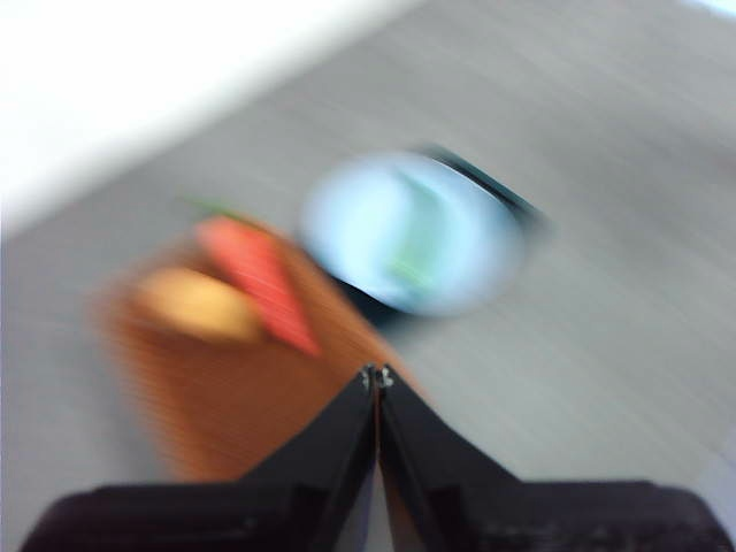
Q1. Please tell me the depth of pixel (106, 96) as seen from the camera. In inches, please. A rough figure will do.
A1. about 27 in

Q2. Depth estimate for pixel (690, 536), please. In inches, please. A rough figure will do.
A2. about 2 in

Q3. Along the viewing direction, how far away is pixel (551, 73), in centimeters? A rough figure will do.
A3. about 78 cm

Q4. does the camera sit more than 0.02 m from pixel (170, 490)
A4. yep

